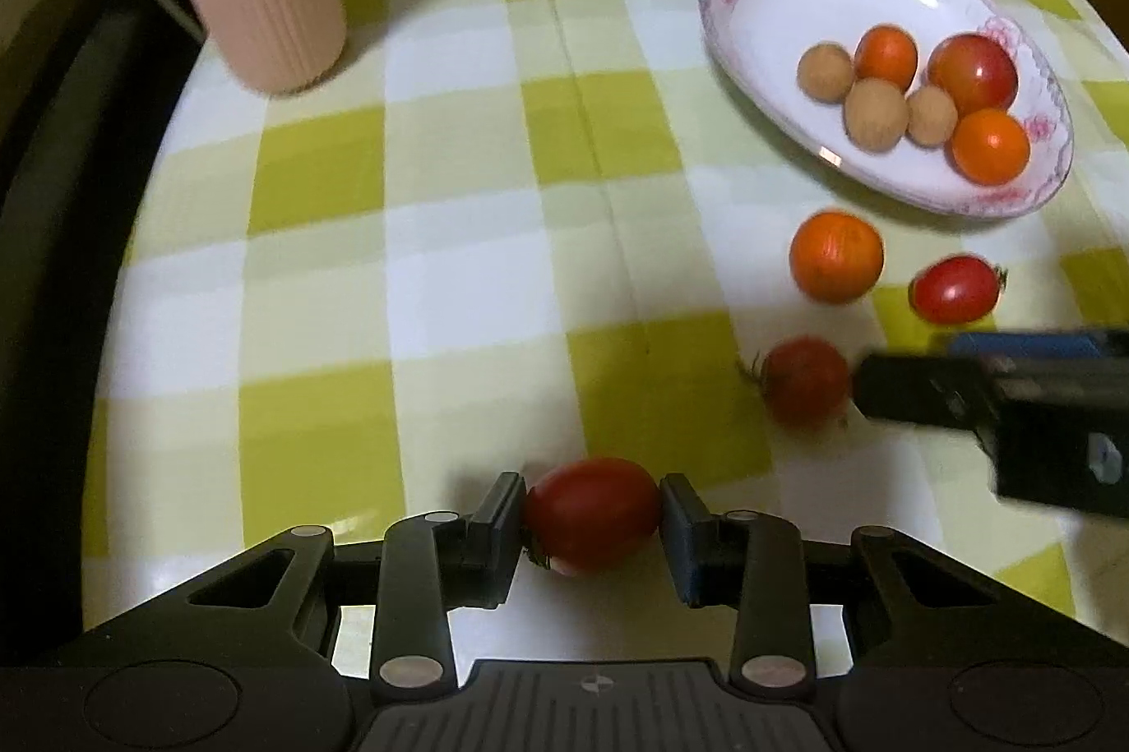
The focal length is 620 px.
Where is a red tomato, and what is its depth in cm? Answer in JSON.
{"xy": [590, 510], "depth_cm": 13.9}
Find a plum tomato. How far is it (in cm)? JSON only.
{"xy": [801, 380], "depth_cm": 17.3}
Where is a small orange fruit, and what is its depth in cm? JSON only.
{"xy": [837, 254], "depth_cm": 18.7}
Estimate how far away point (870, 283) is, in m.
0.19
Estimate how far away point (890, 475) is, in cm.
18.4
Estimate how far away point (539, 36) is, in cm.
24.4
